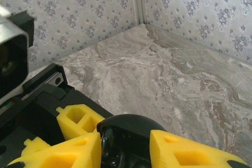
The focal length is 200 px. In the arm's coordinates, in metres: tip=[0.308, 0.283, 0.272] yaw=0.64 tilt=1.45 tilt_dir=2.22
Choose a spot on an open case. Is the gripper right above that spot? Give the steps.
Open case: at (128, 132)
Going straight down, the gripper lands at: (128, 155)
Error right in the image ≈ 0.001 m
Error up in the image ≈ 0.007 m
Image right, in the arm's axes = (cos(yaw), sin(yaw)) = (cos(0.64), sin(0.64)) = (0.802, 0.597)
Image up, in the arm's axes = (-sin(yaw), cos(yaw)) = (-0.597, 0.802)
Move = error right * image right + error up * image up = 0.001 * (0.802, 0.597) + 0.007 * (-0.597, 0.802) = (-0.003, 0.006) m
Target = tip + move = (0.308, 0.283) + (-0.003, 0.006) = (0.305, 0.289) m
Length of the move = sqrt((-0.003)^2 + 0.006^2) = 0.007 m
Lined up (within 0.02 m)? 0.007 < 0.02, so yes
